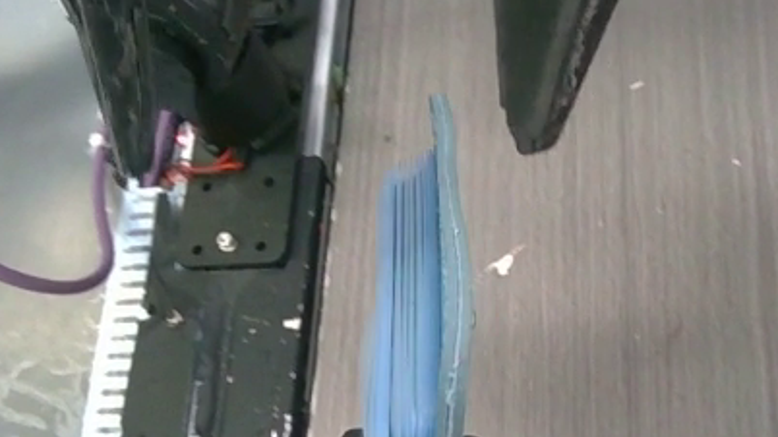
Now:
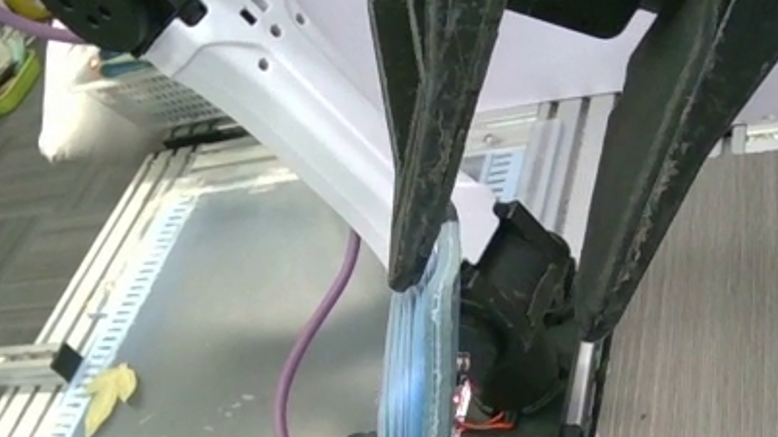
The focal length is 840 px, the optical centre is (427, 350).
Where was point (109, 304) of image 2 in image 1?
out of view
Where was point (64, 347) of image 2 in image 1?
out of view
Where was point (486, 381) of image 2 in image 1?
[201, 115]
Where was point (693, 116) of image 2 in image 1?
moved
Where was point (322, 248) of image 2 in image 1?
out of view
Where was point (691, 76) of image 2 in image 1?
moved
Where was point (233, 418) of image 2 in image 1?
out of view
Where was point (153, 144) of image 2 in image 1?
out of view
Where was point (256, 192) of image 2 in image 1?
out of view
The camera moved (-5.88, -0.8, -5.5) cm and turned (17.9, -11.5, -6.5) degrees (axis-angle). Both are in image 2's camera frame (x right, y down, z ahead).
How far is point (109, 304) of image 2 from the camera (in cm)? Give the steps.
In image 1: out of view, so can't triangulate
Estimated depth ≈ 84.9 cm
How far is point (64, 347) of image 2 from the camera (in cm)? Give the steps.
In image 1: out of view, so can't triangulate
Estimated depth ≈ 79.6 cm
